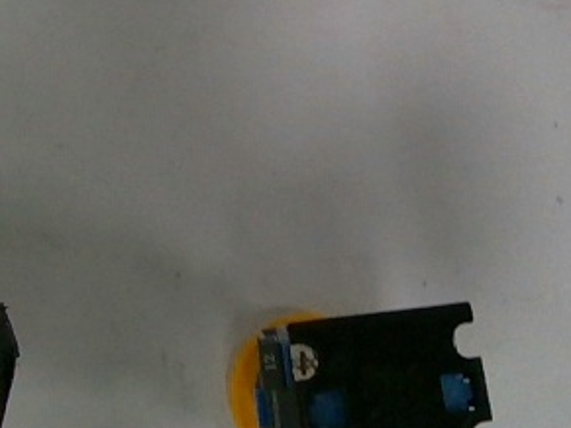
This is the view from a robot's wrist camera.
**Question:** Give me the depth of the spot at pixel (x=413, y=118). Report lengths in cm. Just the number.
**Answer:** 22.2

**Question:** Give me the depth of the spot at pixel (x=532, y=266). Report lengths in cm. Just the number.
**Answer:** 22.0

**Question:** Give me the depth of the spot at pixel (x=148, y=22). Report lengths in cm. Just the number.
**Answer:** 21.3

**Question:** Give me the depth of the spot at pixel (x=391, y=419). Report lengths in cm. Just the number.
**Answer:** 13.1

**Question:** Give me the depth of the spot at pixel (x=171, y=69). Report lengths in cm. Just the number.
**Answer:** 21.1

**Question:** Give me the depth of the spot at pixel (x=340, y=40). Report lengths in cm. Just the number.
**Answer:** 22.3

